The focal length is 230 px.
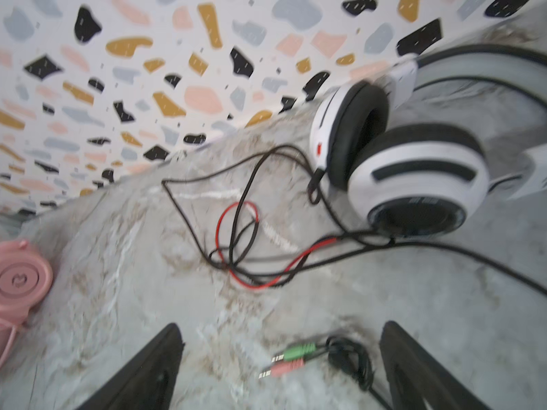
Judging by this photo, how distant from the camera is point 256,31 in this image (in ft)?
1.008

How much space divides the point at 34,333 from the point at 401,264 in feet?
1.952

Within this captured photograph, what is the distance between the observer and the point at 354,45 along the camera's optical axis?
0.319 m

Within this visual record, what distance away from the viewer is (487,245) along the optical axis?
18.9cm

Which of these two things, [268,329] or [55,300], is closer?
[268,329]

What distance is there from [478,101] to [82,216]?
2.338 feet

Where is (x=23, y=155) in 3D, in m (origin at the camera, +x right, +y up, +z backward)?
(-0.514, 0.095, -0.494)

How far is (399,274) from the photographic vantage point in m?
0.209

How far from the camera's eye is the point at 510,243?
0.183 metres

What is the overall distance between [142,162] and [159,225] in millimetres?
200

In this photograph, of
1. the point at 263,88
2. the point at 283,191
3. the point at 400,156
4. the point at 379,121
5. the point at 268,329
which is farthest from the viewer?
the point at 263,88

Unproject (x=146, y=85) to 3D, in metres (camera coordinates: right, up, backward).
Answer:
(-0.200, 0.178, -0.372)

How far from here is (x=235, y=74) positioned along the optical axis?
355 millimetres

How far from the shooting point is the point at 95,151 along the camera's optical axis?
1.605 ft

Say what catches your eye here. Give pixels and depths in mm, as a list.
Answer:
- white-and-black headphones [417, 170]: 153 mm

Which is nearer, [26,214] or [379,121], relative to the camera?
[379,121]

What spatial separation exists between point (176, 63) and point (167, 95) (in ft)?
0.198

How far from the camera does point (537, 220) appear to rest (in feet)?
0.596
